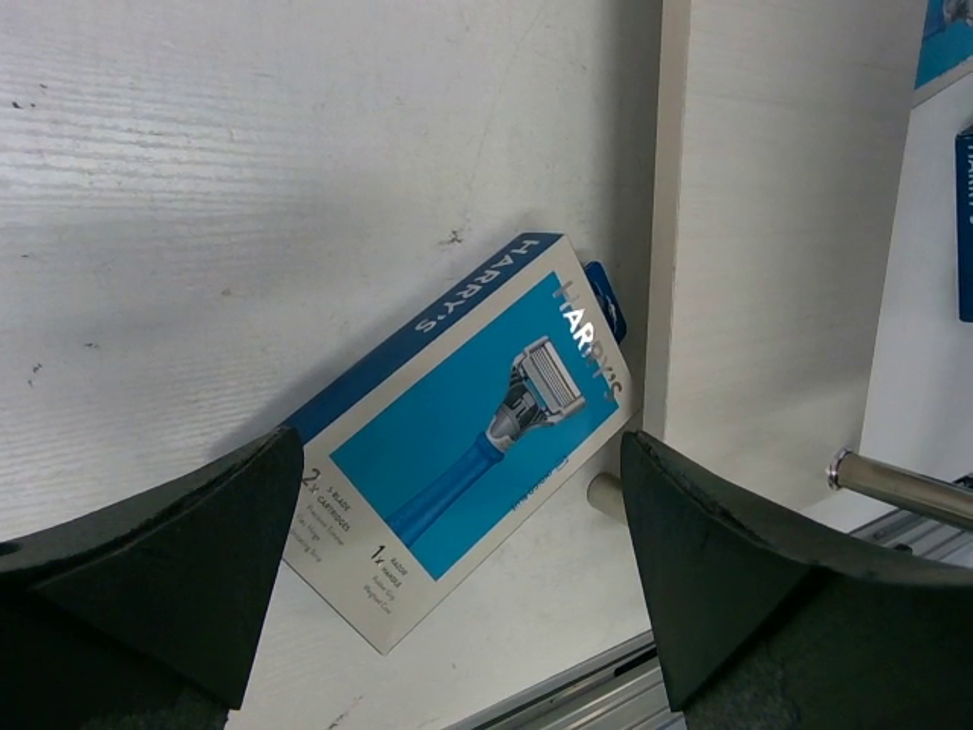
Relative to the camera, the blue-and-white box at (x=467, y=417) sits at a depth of 0.274 meters.
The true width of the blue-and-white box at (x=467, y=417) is 0.114 meters.
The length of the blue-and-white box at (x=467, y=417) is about 0.184 meters.
